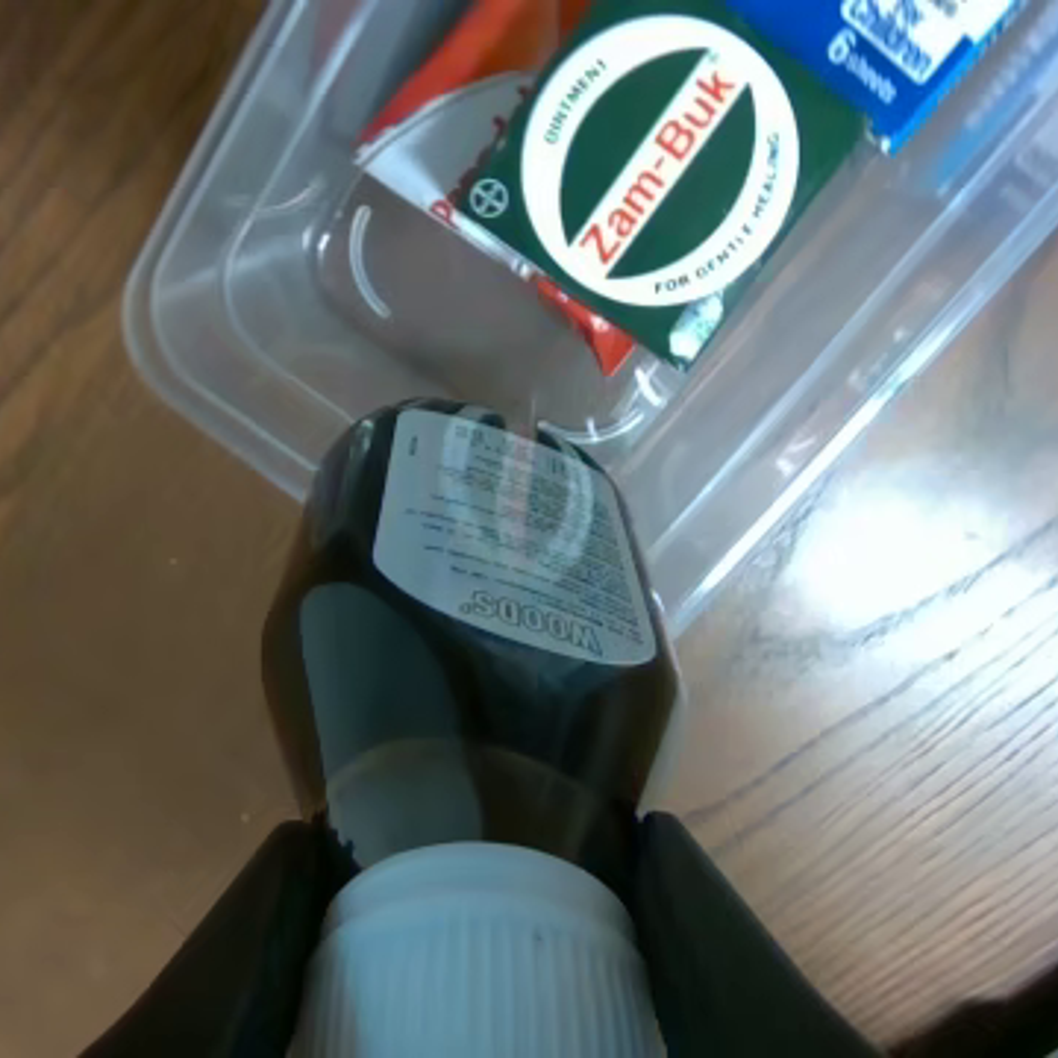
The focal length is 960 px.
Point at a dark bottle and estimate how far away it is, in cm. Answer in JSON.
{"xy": [465, 650], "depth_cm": 9.8}
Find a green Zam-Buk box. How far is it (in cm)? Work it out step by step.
Location: (683, 136)
Opposite edges: (543, 71), (774, 244)
Apparent span = sqrt((774 - 543)^2 + (244 - 71)^2) = 289 px
Real span: about 5.9 cm
Depth = focal length * real span / apparent span = 960 * 5.9 / 289 = 19.6 cm
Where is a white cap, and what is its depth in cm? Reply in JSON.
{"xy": [474, 965], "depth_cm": 7.1}
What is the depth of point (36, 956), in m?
0.388
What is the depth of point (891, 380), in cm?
26.8
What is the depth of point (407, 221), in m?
0.271
